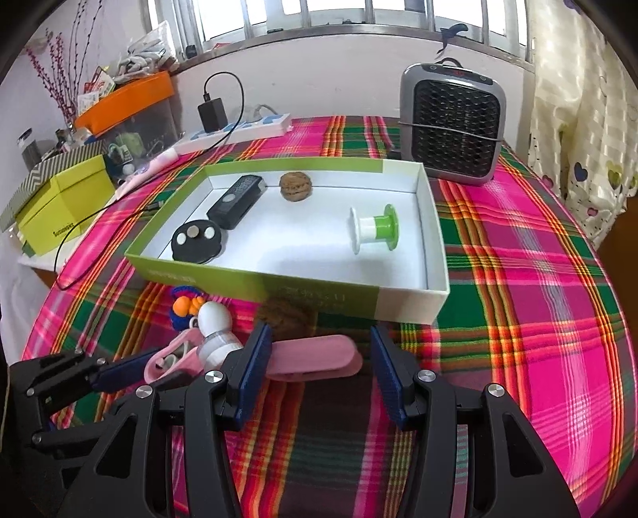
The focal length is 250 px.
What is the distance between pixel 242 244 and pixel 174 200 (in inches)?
3.78

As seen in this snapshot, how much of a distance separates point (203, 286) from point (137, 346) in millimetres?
77

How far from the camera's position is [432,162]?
223mm

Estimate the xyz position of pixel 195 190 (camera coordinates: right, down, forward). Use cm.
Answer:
(-13.6, -8.5, 24.0)

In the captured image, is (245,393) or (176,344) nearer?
(245,393)

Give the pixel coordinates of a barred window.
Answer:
[339, 15]

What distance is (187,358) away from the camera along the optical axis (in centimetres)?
11.9

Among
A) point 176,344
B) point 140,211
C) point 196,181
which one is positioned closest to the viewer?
point 176,344

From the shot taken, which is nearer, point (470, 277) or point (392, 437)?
point (392, 437)

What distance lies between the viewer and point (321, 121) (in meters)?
0.423

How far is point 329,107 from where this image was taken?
480 mm

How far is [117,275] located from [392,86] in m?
0.599

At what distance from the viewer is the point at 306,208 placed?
0.729ft

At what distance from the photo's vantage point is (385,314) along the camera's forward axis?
0.443 ft

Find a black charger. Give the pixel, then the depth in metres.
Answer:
[213,113], 0.370 metres

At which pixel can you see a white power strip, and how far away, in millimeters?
(239, 130), 377 millimeters

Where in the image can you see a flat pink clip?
[314,352]

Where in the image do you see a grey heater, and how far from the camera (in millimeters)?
(452,123), 185 millimeters

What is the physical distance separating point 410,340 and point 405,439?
0.189ft

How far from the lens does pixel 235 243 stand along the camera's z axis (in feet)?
0.662

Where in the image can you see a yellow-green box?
[64, 207]

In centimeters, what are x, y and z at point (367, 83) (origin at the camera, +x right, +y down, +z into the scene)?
(11.2, -40.5, 42.4)

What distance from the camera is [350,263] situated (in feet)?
0.575
